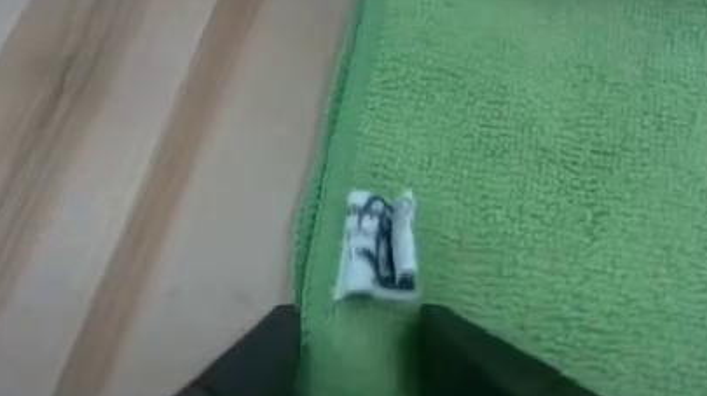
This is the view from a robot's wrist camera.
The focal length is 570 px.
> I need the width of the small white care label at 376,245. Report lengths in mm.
14 mm
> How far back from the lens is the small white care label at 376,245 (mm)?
116 mm
